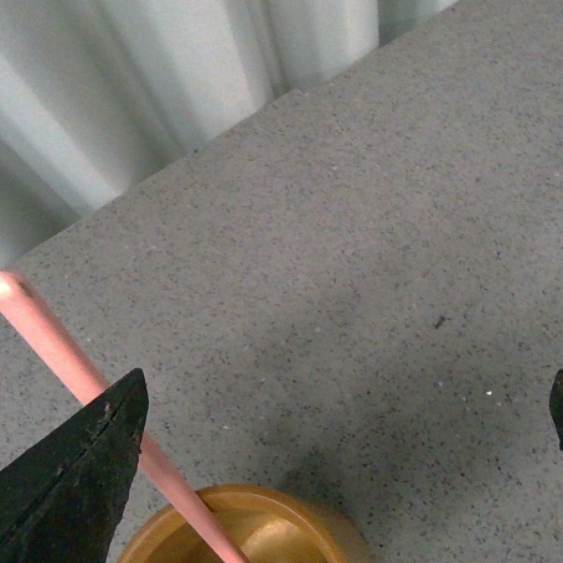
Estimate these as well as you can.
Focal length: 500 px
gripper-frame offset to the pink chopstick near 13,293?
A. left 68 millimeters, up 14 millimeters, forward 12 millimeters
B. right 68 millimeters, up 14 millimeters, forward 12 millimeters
A.

